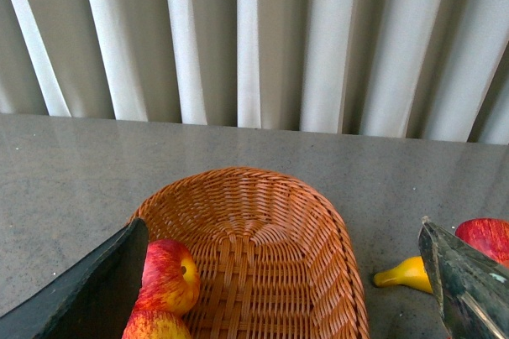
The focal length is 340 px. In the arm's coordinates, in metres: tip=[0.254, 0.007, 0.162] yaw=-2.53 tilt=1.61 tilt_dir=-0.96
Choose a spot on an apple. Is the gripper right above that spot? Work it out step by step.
Apple: pixel (489, 239)
Where the gripper would land: below the image
Error right in the image ≈ 0.249 m
Error up in the image ≈ 0.189 m
Image right, in the arm's axes = (cos(yaw), sin(yaw)) = (cos(-2.53), sin(-2.53)) = (-0.819, -0.574)
Image up, in the arm's axes = (-sin(yaw), cos(yaw)) = (0.574, -0.819)
Move = error right * image right + error up * image up = 0.249 * (-0.819, -0.574) + 0.189 * (0.574, -0.819) = (-0.095, -0.298) m
Goal = tip + move = (0.254, 0.007) + (-0.095, -0.298) = (0.159, -0.291) m
Distance to move = sqrt((-0.095)^2 + (-0.298)^2) = 0.313 m
Lined up (within 0.02 m)? 0.313 >= 0.02, so no
